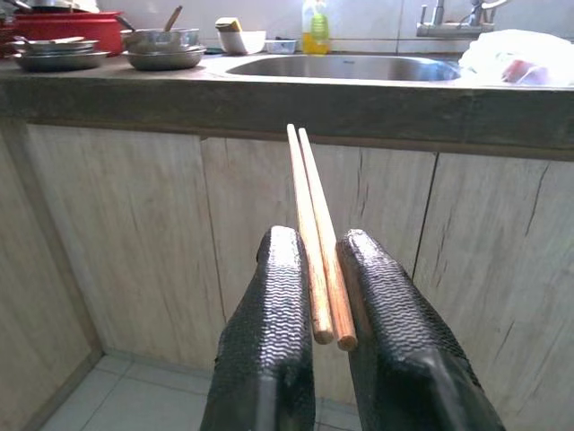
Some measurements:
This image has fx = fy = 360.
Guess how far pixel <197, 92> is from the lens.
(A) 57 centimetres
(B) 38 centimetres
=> A
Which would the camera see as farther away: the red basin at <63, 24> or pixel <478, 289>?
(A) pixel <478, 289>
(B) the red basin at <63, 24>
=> B
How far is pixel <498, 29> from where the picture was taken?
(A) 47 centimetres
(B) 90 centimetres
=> B
